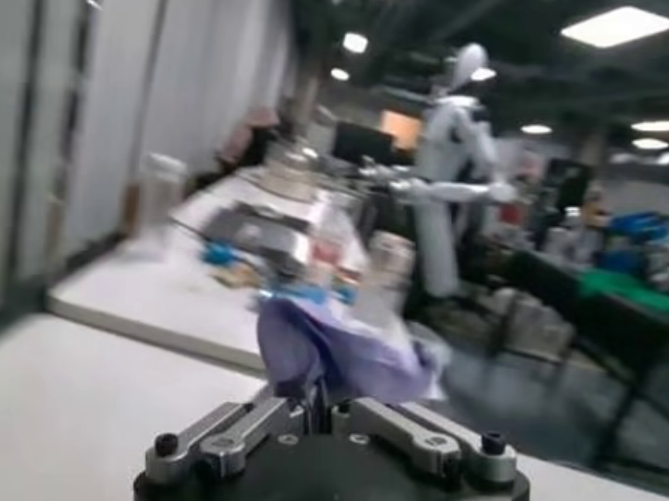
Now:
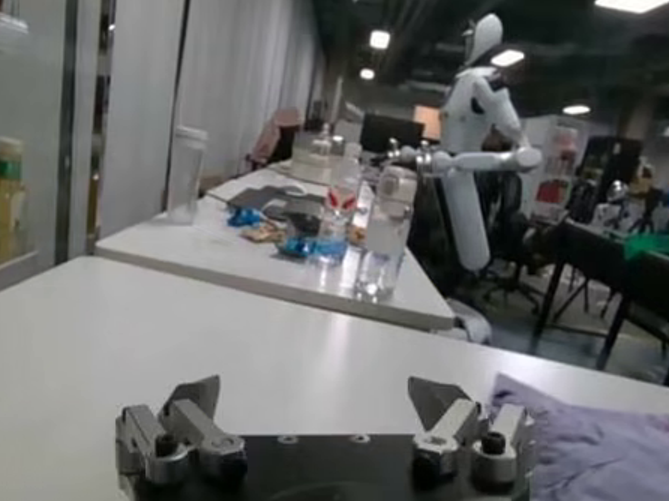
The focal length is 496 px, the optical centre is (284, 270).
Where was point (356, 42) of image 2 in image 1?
[331, 42]
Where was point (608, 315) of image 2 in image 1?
[558, 341]
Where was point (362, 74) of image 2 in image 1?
[334, 73]
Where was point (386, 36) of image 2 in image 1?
[362, 41]
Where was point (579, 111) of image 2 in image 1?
[539, 131]
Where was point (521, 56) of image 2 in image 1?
[491, 74]
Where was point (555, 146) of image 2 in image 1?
[519, 169]
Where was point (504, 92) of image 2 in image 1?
[483, 125]
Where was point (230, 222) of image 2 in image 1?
[202, 258]
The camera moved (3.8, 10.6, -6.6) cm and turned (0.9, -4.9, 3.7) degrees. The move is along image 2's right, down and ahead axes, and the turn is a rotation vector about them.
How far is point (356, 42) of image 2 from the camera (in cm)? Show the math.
Same point in image 1: (331, 42)
Lens distortion: small
With the camera's turn undone = (331, 42) rotated by (-0.9, 4.9, -3.7) degrees = (359, 45)
Shift in x = 359 − 356 = 3 px, too small to triangulate
Estimated depth ≈ 618.4 cm
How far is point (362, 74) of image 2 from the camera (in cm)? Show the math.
Same point in image 1: (334, 73)
Lens distortion: small
With the camera's turn undone = (334, 73) rotated by (-0.9, 4.9, -3.7) degrees = (364, 76)
Shift in x = 364 − 362 = 2 px, too small to triangulate
Estimated depth ≈ 625.7 cm
